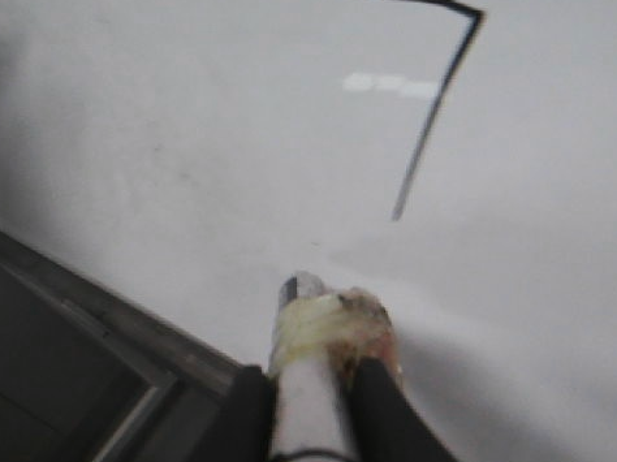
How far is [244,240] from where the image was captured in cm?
25.7

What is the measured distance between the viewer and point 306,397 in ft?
0.317

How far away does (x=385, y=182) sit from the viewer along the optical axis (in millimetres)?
205

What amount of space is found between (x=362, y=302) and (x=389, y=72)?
0.091 metres

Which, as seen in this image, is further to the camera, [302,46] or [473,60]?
[302,46]

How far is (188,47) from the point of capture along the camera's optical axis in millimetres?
257

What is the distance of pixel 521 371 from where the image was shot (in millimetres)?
185

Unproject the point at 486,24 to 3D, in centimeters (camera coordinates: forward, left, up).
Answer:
(17.3, -4.8, 5.6)

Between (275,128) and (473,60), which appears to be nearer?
(473,60)

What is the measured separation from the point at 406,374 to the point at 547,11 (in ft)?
0.389

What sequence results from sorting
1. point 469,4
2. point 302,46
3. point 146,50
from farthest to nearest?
1. point 146,50
2. point 302,46
3. point 469,4

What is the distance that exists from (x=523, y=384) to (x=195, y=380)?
0.515 feet

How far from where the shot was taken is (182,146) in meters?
0.272

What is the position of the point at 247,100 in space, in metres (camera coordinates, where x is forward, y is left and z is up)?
(0.240, 0.023, 0.049)

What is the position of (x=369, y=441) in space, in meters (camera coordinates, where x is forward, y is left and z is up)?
(0.086, -0.008, -0.028)

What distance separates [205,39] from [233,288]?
10.1 cm

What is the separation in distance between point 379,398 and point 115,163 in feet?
0.806

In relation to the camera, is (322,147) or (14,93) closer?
(322,147)

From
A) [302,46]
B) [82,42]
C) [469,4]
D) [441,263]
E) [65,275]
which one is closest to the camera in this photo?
[469,4]

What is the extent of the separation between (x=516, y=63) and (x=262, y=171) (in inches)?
4.12

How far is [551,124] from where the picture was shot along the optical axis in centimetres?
16.6

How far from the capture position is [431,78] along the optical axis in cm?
18.7

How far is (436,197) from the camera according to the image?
193mm
